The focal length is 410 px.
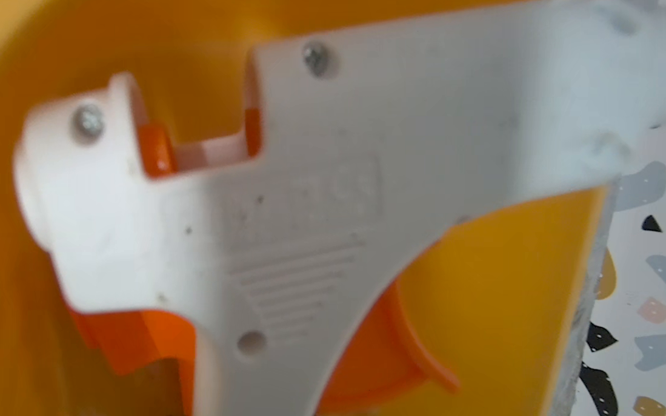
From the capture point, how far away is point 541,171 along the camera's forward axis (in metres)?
0.069

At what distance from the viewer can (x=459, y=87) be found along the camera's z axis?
6.1 cm

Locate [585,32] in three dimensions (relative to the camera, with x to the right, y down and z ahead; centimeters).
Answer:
(3.4, -2.3, 6.7)

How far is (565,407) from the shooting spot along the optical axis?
39.2 centimetres

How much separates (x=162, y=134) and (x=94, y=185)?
0.036ft

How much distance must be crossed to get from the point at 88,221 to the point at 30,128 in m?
0.014

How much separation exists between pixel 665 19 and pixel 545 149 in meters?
0.027

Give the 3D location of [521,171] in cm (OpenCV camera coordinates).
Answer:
(2.6, -0.5, 6.8)

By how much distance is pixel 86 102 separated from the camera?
0.047 metres

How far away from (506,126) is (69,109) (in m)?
0.060

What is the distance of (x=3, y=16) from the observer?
4.0 centimetres

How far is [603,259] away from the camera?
0.369 meters

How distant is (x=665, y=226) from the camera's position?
34.9 centimetres

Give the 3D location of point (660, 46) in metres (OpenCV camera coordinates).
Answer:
(0.047, -0.022, 0.072)

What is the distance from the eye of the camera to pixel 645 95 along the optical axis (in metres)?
0.073

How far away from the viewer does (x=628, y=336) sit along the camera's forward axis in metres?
0.391
